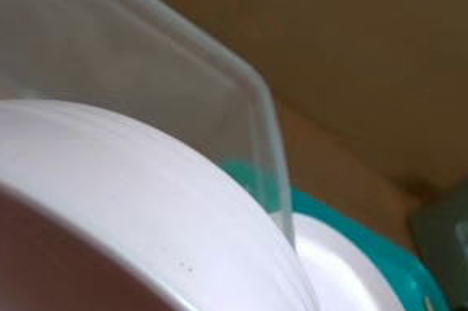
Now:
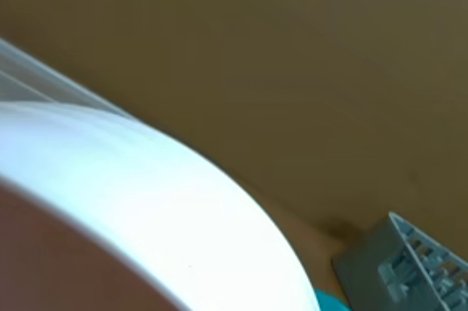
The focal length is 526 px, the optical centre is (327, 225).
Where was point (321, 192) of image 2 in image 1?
[401, 147]
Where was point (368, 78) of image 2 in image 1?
[460, 27]
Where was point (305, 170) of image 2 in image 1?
[386, 122]
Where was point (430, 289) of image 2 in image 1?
out of view
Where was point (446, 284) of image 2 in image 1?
out of view
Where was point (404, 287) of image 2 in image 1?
out of view
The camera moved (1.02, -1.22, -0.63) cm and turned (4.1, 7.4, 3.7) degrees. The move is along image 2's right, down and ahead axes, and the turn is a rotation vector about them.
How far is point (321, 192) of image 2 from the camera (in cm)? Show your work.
Same point in image 1: (401, 147)
Lens distortion: small
With the camera's turn undone = (401, 147) rotated by (-4.1, -7.4, -3.7) degrees = (328, 183)
Parallax in y = 183 - 192 = -9 px, too small to triangulate
Depth ≈ 74.4 cm
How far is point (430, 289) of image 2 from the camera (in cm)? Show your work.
Same point in image 1: out of view, so can't triangulate
Depth ≈ 59.8 cm
